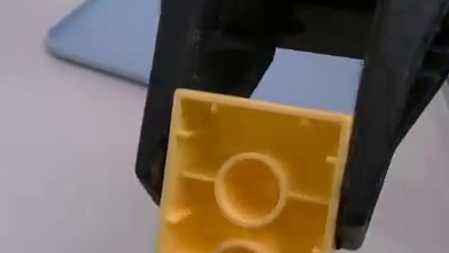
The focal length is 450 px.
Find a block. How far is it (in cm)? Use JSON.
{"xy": [244, 234], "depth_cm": 8.2}
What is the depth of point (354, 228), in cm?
7.6
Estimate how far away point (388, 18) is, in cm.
7.9
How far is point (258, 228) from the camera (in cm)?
8.1
